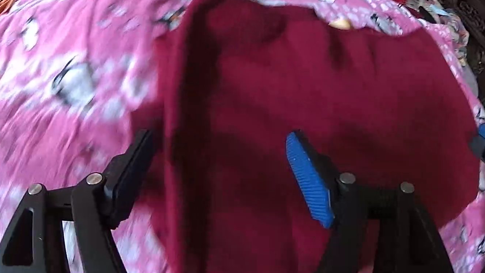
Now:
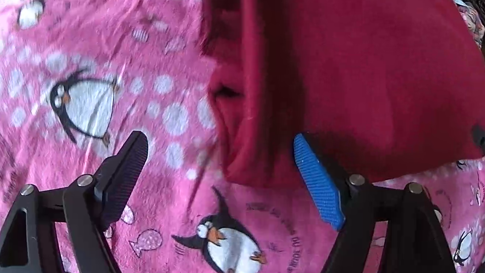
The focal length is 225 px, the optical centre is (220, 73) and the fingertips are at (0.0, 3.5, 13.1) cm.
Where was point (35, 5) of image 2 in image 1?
out of view
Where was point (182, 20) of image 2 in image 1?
[120, 148]
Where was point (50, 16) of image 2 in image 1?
[2, 144]
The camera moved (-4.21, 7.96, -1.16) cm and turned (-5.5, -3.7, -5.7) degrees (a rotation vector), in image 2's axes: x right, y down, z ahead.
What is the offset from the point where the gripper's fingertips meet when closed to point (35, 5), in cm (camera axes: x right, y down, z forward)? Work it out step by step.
In image 1: out of view, so can't triangulate
Depth by eye ≈ 14.7 cm
Right of the camera ≈ -17.1 cm
Down from the camera ≈ -6.2 cm
From the fingertips = (right, down, depth) - fingertips = (-17.1, -6.2, 14.7) - (0.0, 3.5, 13.1) = (-17.1, -9.7, 1.6) cm
Between the fingers? no
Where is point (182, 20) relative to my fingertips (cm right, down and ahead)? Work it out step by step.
In image 1: (120, 148)
Lens distortion: too large to triangulate
Depth by eye ≈ 18.1 cm
Right of the camera ≈ -3.2 cm
Down from the camera ≈ -4.4 cm
From the fingertips = (right, down, depth) - fingertips = (-3.2, -4.4, 18.1) - (0.0, 3.5, 13.1) = (-3.2, -7.9, 5.0) cm
Between the fingers? no
